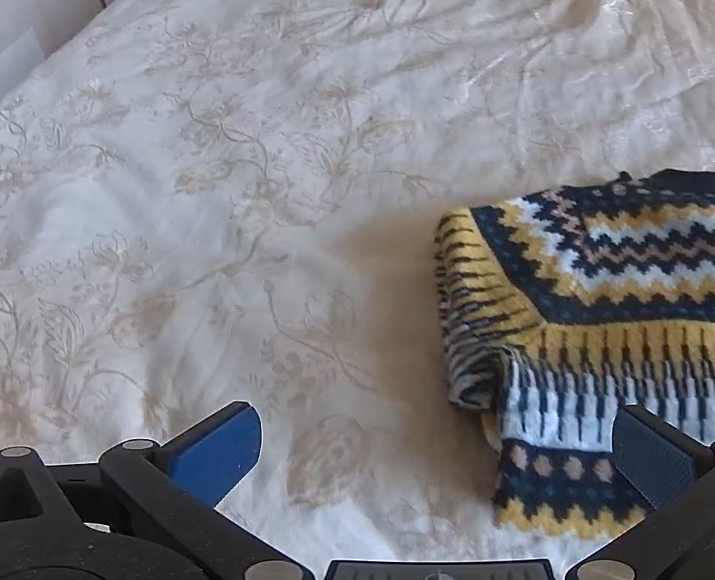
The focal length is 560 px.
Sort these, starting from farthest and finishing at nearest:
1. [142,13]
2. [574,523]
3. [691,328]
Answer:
1. [142,13]
2. [691,328]
3. [574,523]

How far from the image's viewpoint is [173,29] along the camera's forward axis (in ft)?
2.28

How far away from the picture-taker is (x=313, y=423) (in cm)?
32.9

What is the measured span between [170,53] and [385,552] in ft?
2.06

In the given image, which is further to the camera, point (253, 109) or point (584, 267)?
point (253, 109)

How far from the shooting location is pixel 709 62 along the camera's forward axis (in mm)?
516

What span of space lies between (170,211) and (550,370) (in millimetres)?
343

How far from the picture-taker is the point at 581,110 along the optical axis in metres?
0.49

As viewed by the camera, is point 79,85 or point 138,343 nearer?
point 138,343

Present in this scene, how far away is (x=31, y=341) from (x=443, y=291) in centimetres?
31.2

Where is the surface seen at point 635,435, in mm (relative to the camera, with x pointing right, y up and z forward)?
(65, -35, 119)

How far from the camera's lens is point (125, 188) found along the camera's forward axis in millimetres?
492

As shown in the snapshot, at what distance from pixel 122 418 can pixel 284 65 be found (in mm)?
420

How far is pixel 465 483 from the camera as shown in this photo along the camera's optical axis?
0.29 meters

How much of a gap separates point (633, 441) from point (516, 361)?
0.555 feet

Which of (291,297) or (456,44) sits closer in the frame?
(291,297)

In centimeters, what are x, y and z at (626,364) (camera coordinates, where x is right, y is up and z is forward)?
(15.0, -4.3, 28.8)

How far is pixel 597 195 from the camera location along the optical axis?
383 millimetres

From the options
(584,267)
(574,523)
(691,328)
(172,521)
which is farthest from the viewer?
(584,267)

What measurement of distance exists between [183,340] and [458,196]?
0.779 ft

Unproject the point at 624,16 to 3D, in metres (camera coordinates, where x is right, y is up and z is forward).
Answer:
(0.329, 0.353, 0.594)

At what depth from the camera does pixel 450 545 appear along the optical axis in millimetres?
284

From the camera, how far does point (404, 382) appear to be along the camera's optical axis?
1.114ft
